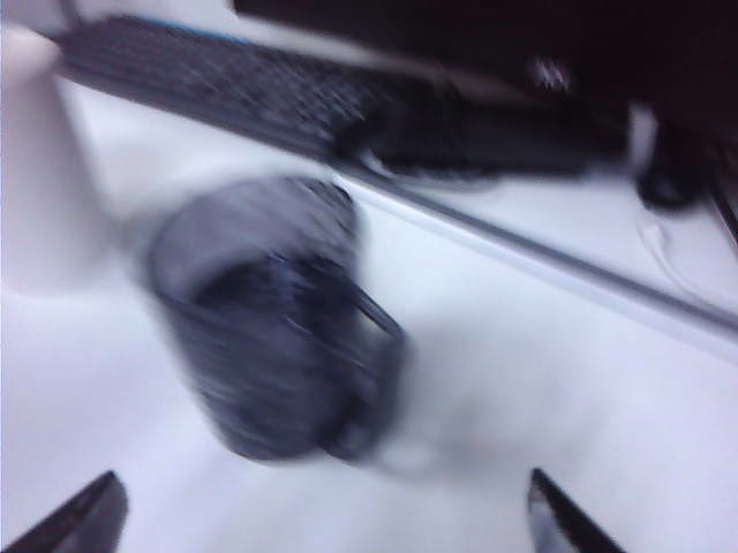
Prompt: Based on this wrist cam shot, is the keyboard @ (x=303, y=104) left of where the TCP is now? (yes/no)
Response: Yes.

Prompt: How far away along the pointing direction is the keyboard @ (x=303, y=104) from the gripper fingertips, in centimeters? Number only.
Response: 35.9

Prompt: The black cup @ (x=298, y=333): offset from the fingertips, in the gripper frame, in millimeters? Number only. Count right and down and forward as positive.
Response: (-18, 23, 72)

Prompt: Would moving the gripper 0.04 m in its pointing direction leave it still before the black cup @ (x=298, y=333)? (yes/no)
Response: Yes.

